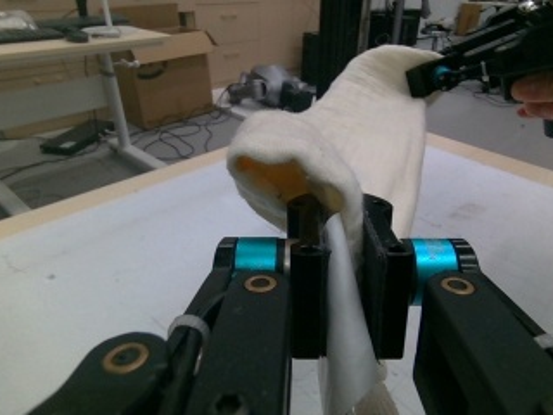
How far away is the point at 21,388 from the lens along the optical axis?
252 millimetres

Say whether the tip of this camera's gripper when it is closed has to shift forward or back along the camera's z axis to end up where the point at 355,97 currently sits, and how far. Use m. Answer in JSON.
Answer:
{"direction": "forward", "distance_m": 0.155}

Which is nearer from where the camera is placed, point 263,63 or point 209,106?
point 209,106

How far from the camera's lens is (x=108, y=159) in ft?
6.779

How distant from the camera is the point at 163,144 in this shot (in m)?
2.266

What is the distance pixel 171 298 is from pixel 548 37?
34.0cm

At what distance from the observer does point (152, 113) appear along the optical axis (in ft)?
7.954

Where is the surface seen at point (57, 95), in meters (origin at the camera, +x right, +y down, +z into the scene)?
(-0.988, -0.506, 1.753)

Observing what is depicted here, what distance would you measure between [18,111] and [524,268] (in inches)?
76.59

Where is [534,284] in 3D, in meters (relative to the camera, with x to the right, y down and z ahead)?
(0.232, 0.069, 0.320)

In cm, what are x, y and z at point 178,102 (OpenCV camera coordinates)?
(-64.3, -69.3, 252.5)

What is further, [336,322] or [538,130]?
[538,130]

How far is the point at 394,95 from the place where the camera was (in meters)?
0.288

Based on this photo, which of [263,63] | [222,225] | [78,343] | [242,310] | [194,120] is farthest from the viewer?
[263,63]

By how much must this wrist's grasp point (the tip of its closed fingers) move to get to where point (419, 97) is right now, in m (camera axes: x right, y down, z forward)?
(0.098, -0.096, 0.182)

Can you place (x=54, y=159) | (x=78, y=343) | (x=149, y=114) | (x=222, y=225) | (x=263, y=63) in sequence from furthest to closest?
1. (x=263, y=63)
2. (x=149, y=114)
3. (x=54, y=159)
4. (x=222, y=225)
5. (x=78, y=343)

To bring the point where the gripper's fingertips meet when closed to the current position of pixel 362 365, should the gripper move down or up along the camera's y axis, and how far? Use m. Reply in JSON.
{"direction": "down", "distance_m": 0.024}

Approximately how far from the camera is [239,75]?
3.102 meters

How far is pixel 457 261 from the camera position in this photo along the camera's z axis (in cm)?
7.9

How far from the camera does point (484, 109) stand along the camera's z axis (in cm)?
293.2

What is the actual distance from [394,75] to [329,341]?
10.49 inches

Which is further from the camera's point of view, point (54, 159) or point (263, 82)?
point (263, 82)

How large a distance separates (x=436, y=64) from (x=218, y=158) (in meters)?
0.361

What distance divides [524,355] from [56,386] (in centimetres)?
28.5

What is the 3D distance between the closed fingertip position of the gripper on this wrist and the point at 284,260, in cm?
3.4

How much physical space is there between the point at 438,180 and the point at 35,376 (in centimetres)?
46.2

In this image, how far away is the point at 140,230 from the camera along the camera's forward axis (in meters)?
0.396
